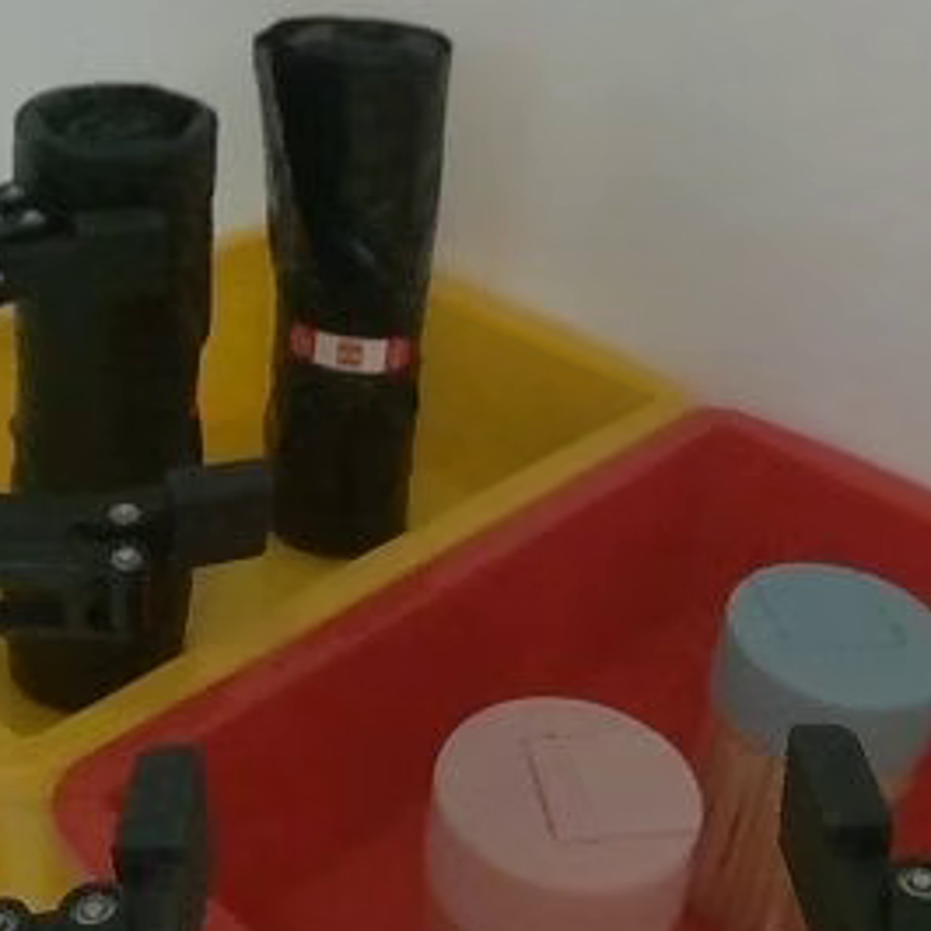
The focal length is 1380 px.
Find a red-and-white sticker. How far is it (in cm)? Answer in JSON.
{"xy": [365, 355], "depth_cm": 39.6}
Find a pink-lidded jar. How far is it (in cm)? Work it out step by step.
Pixel: (565, 806)
Edges: (427, 865), (684, 897)
Size in pixels = √((684 − 427)² + (897 − 865)²) = 259 px
Actual size ≈ 4.5 cm
Distance from the camera = focal length × actual size ÷ size in pixels = 1380 × 4.5 ÷ 259 = 24.0 cm
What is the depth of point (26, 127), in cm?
29.1
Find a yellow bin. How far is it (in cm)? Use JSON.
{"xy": [526, 404], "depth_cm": 43.5}
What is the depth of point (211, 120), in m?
0.30
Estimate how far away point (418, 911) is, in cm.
31.9
